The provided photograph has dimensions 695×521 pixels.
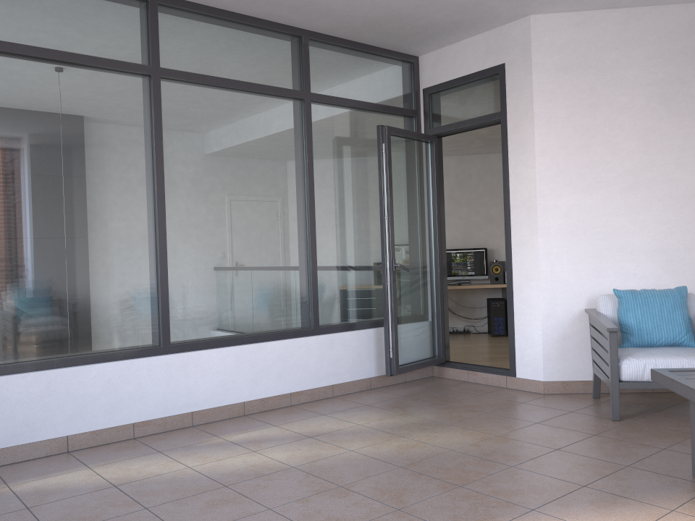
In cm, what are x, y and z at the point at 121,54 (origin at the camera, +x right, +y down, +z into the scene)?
(-145, -133, 413)

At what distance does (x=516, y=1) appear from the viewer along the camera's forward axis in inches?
182

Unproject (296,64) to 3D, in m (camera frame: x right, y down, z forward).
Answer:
(-0.40, -1.52, 5.00)

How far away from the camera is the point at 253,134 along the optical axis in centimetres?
474

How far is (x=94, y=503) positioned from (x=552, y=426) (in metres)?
2.66

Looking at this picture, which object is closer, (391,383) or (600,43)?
(600,43)

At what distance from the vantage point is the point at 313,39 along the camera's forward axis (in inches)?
201

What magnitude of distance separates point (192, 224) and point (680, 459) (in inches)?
128

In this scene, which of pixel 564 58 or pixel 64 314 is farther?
pixel 564 58

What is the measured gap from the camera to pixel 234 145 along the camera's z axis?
4.64 metres

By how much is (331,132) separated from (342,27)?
0.81m

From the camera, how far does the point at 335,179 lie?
5.22 metres

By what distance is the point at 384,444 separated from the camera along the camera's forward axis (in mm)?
3738

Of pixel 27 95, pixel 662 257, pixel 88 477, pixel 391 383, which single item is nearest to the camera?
pixel 88 477

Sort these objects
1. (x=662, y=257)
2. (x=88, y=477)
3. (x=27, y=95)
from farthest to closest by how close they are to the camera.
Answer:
(x=662, y=257), (x=27, y=95), (x=88, y=477)

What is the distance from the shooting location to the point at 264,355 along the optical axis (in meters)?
4.69

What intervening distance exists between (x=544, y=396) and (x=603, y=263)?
43.1 inches

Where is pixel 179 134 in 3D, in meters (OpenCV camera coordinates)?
(-1.14, -0.86, 4.37)

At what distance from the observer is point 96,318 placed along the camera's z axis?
3999 mm

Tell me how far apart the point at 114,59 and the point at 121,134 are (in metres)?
0.47

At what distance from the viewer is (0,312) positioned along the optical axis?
12.0 feet

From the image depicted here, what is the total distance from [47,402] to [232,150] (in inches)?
81.3

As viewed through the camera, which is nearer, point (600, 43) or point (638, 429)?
point (638, 429)
